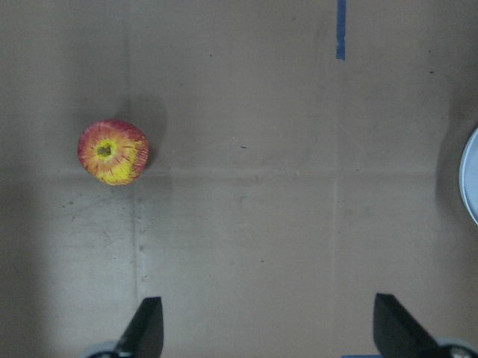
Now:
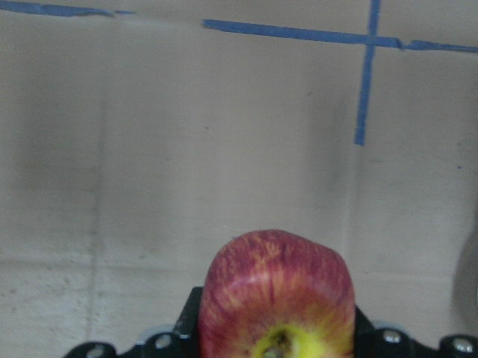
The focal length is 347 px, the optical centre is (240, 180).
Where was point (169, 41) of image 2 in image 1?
out of view
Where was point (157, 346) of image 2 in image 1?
on the gripper
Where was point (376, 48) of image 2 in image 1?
out of view
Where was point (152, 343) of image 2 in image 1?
on the gripper
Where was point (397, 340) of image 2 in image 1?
on the gripper
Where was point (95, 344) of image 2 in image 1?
on the gripper
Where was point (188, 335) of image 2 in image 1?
on the gripper
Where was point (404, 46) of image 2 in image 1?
out of view
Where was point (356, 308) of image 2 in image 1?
on the gripper
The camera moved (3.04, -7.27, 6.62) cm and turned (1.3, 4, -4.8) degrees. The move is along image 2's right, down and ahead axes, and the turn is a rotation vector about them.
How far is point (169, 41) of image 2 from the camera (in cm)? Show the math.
In image 1: out of view, so can't triangulate
Depth: about 33.0 cm
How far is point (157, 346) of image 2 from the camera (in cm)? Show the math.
In image 1: it moves with the camera, so can't triangulate
Depth: about 10.7 cm
